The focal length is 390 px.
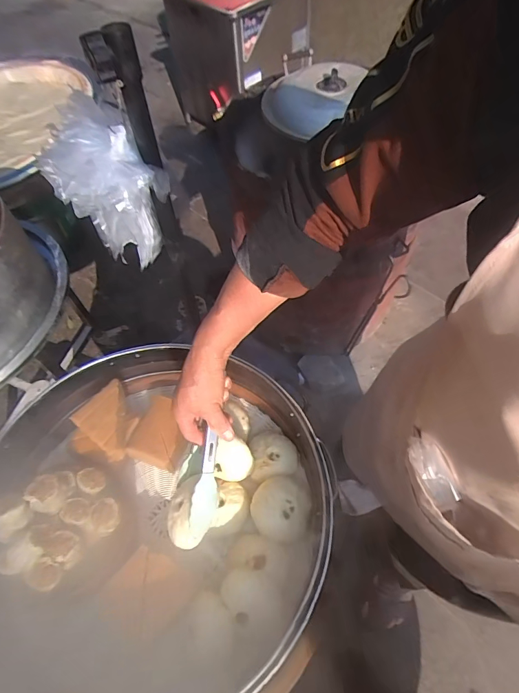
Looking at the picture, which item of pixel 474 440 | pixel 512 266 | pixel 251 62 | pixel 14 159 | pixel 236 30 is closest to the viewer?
pixel 512 266

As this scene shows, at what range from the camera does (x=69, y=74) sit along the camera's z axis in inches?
54.92

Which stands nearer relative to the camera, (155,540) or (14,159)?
(155,540)

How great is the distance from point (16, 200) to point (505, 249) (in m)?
1.43

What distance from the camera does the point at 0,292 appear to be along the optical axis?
0.70 metres

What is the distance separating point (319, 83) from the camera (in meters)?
0.87

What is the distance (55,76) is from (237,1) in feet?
2.56

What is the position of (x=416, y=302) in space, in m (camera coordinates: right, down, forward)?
(0.602, -0.168, 1.489)

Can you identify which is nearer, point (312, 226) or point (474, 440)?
point (474, 440)

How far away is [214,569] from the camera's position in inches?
23.41

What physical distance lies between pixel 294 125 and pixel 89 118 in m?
0.44

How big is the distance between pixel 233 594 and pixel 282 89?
990 millimetres

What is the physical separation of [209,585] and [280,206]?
523 millimetres

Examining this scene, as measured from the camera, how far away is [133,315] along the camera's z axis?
1626mm

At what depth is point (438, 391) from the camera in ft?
1.32

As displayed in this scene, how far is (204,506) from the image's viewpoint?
20.38 inches

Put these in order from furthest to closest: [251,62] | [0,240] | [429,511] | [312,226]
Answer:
[251,62], [0,240], [429,511], [312,226]

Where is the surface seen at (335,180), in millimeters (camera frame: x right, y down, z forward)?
(62, -134, 314)

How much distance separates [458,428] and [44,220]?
1.55 metres

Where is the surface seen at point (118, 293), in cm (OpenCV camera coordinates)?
(-57.7, -21.6, 158.9)

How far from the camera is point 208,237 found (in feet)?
5.72

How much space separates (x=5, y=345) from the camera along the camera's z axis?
0.75 meters

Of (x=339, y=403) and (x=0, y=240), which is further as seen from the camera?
(x=339, y=403)
